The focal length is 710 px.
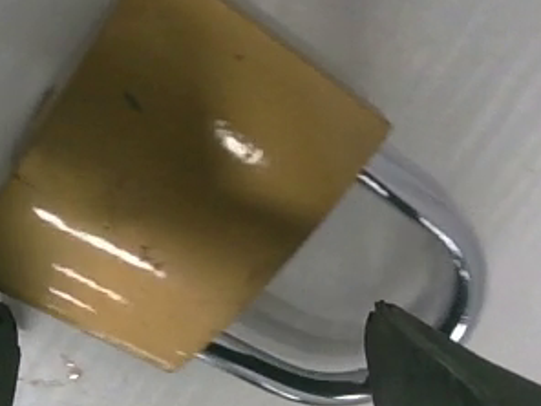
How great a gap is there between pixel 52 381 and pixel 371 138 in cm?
9.0

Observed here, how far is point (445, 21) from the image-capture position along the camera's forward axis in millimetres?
129

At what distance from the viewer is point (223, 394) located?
0.164 meters

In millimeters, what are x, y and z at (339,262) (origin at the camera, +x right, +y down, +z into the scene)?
(14, 13, 151)

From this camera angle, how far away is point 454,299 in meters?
0.159

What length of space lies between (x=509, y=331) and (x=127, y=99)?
104 millimetres

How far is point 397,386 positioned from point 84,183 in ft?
0.215

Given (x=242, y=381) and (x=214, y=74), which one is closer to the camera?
(x=214, y=74)

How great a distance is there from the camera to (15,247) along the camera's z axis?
0.125 meters

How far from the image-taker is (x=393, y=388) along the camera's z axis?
0.131 meters

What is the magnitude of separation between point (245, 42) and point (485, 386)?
0.061m

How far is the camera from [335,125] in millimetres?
118

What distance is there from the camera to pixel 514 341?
16.8cm

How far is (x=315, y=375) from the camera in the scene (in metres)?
0.165

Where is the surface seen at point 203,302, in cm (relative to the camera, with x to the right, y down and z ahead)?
(-1.3, 1.9, 13.2)

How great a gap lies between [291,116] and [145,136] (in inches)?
0.95

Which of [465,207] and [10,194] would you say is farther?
[465,207]

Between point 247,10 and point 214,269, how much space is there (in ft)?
0.150

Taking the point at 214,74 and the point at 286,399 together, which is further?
the point at 286,399

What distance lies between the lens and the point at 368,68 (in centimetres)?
13.1

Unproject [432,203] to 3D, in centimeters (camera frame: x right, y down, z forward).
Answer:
(3.2, 0.0, 14.7)
